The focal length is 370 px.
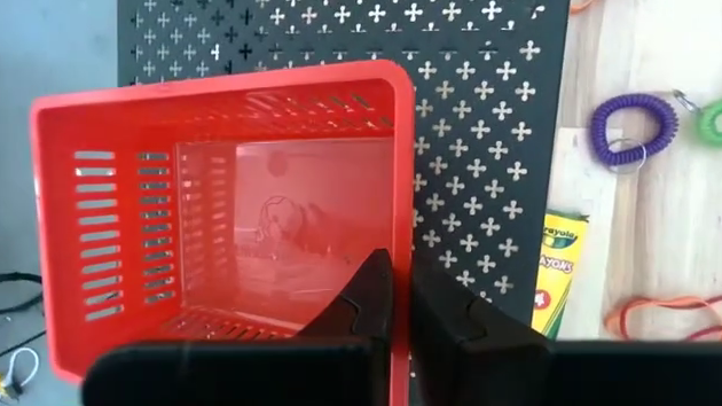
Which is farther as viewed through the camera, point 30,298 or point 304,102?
point 30,298

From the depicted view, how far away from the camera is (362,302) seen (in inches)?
2.84

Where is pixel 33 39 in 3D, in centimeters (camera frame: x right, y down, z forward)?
(-133.1, -66.4, 151.1)

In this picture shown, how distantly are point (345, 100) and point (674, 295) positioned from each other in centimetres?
28.6

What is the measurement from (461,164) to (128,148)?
14.7 centimetres

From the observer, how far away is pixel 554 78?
0.480 ft

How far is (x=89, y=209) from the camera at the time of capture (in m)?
0.15

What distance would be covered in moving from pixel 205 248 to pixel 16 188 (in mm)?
1972

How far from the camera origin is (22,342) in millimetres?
1641

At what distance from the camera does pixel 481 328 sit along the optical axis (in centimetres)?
6.1

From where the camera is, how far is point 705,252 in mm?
250

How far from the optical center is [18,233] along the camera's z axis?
1595 mm

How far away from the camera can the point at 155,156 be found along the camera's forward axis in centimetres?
17.9

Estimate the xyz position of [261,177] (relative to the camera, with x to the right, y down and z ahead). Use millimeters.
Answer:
(-47, -12, 178)

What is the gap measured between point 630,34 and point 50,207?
1.131 feet

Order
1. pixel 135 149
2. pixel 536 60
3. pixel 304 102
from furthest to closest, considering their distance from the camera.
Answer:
1. pixel 135 149
2. pixel 536 60
3. pixel 304 102

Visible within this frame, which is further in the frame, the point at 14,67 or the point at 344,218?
the point at 14,67

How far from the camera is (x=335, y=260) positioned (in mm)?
169

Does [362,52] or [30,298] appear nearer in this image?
[362,52]

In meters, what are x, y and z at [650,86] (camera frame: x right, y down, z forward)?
(0.199, -0.080, 0.252)

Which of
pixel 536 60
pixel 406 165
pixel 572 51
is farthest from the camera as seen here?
pixel 572 51

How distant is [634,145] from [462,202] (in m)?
0.18

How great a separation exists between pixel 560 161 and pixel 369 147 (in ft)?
0.59
